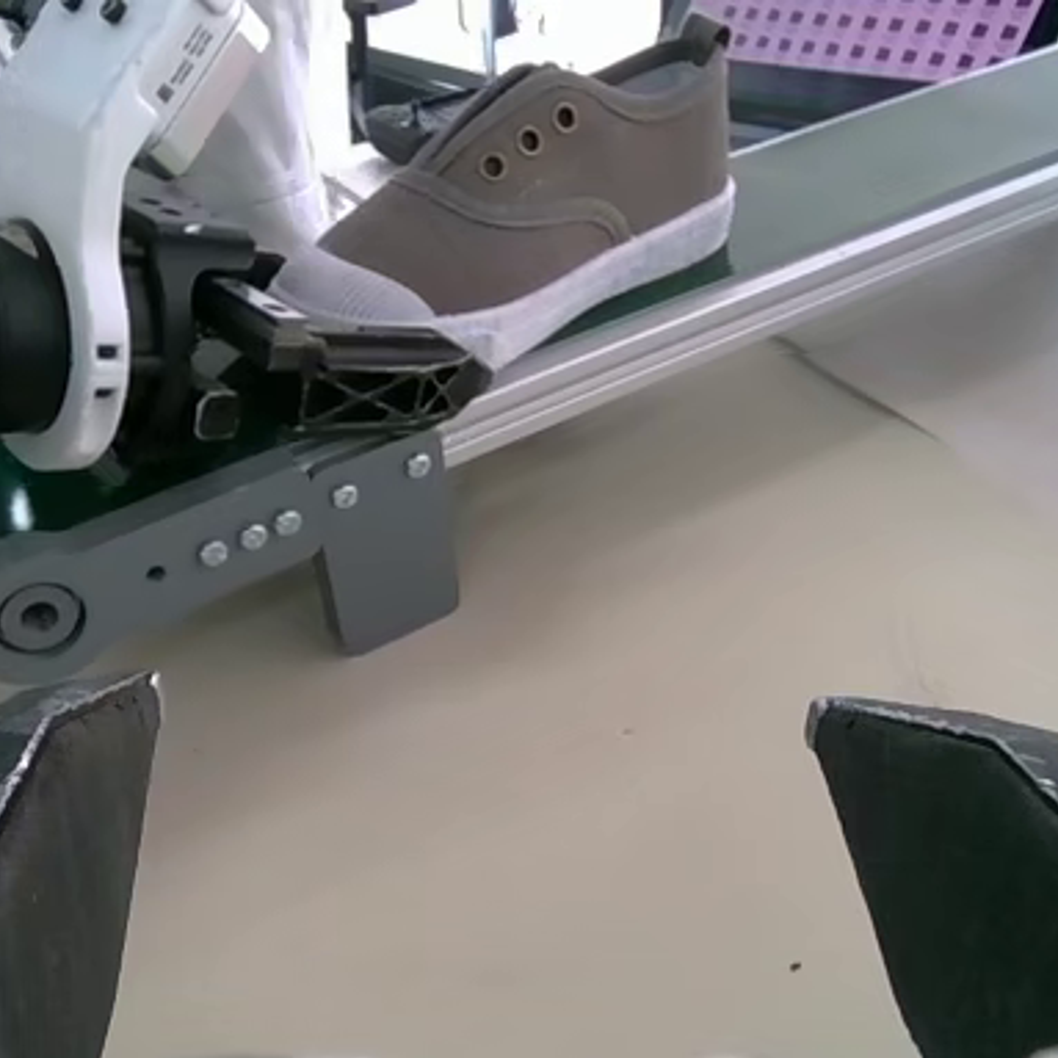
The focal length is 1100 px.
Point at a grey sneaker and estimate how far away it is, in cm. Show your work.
Pixel: (570, 191)
Endpoints: (470, 107), (581, 314)
Size in the image = √((581 − 470)² + (314 − 107)²) = 235 px
Physical size ≈ 6.5 cm
Depth = focal length × physical size ÷ size in the image = 1100 × 6.5 ÷ 235 = 30.4 cm
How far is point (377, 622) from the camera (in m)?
0.318
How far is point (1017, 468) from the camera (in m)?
0.373
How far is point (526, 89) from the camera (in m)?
0.290
